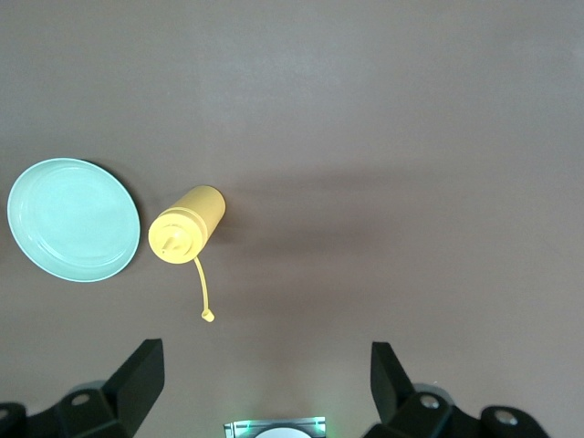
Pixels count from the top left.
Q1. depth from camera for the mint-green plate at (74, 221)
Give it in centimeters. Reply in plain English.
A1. Estimated at 55.8 cm.

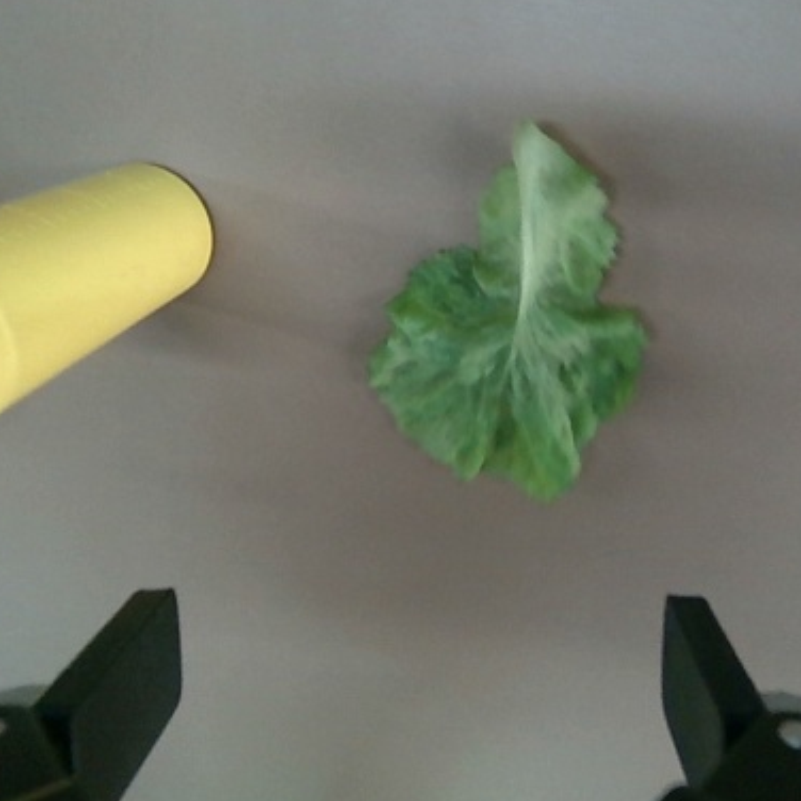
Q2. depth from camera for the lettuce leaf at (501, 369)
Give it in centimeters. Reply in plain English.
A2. Estimated at 37.2 cm.

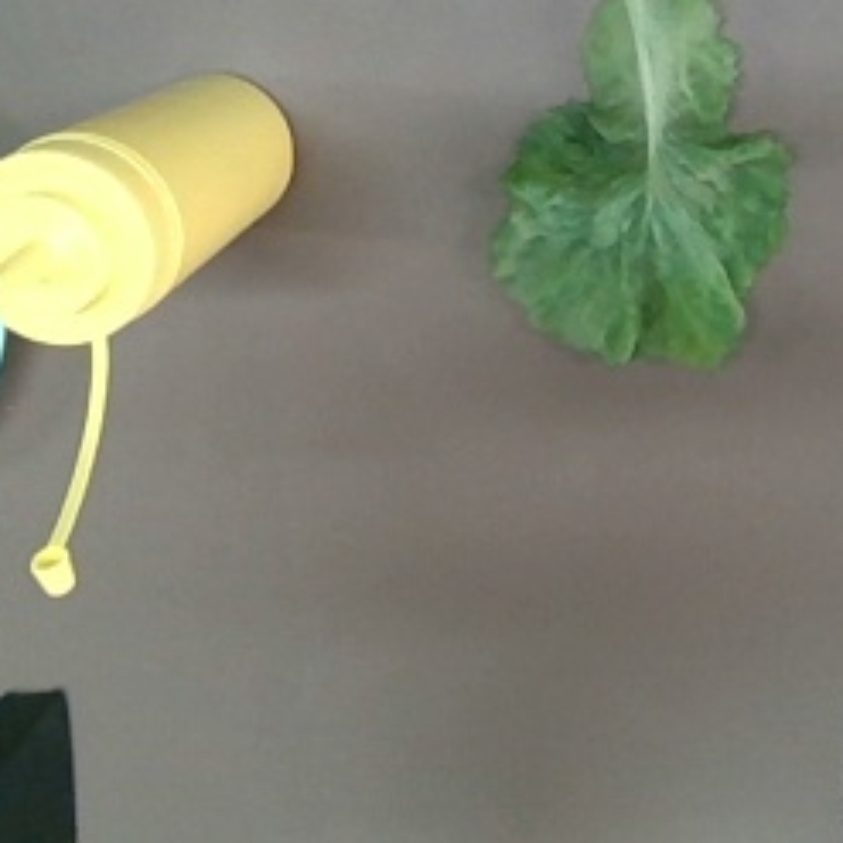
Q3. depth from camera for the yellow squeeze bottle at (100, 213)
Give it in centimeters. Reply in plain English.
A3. Estimated at 39.3 cm.

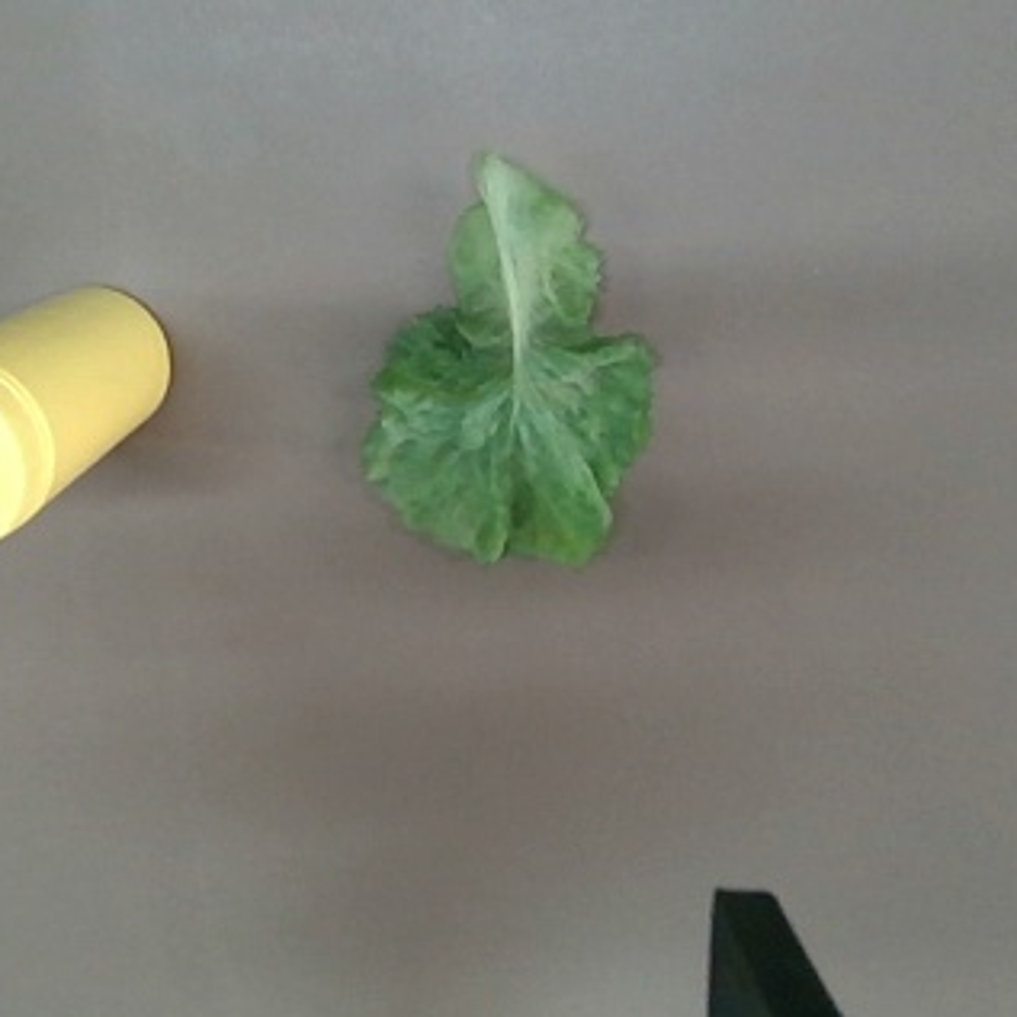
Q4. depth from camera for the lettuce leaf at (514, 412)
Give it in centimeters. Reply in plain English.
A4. Estimated at 51.6 cm.

